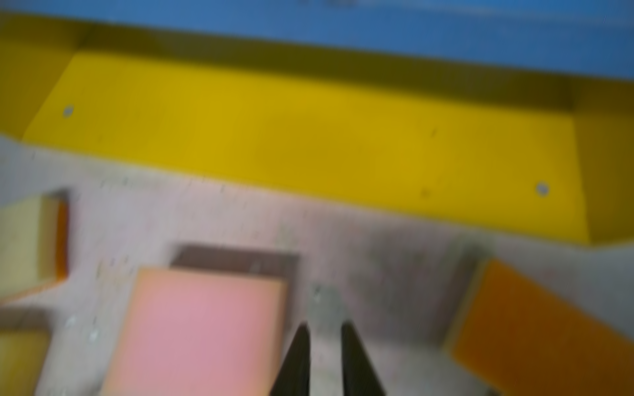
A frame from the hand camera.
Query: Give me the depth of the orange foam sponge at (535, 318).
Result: around 14.1 centimetres
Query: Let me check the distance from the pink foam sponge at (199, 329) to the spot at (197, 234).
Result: around 7.4 centimetres
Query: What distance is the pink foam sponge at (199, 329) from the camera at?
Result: around 13.9 centimetres
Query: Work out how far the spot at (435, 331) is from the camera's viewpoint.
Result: around 15.9 centimetres
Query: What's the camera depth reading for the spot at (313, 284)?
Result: around 17.1 centimetres
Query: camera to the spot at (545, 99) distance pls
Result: around 19.2 centimetres
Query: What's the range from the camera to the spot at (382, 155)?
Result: around 18.6 centimetres
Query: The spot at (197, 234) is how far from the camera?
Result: around 18.6 centimetres
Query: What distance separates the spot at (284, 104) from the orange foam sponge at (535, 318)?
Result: around 23.7 centimetres
